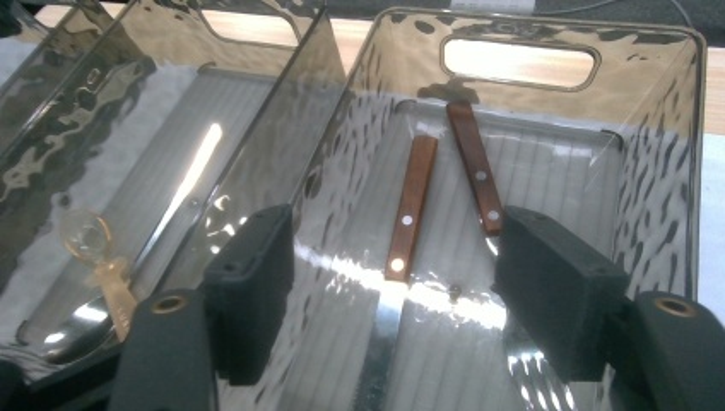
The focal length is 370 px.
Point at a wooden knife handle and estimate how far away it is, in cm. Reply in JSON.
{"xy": [406, 226], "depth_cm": 22.1}
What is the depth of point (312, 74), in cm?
22.9
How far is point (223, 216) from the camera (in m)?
0.19
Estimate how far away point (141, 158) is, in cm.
30.0
